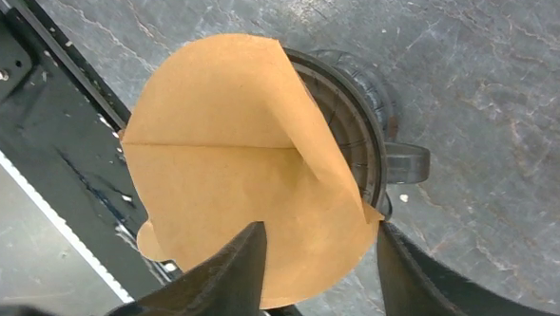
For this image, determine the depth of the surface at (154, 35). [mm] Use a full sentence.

The surface at (154, 35) has a depth from the camera of 373 millimeters.

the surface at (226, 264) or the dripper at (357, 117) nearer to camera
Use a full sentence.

Checking the surface at (226, 264) against the dripper at (357, 117), the one with less depth is the surface at (226, 264).

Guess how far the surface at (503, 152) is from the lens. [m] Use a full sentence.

The surface at (503, 152) is at a depth of 0.309 meters.

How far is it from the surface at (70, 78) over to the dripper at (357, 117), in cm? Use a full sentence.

The Euclidean distance from the surface at (70, 78) to the dripper at (357, 117) measures 33.3 centimeters.

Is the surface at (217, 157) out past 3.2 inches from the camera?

Yes

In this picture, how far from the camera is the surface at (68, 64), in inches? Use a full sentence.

The surface at (68, 64) has a depth from the camera of 16.0 inches.

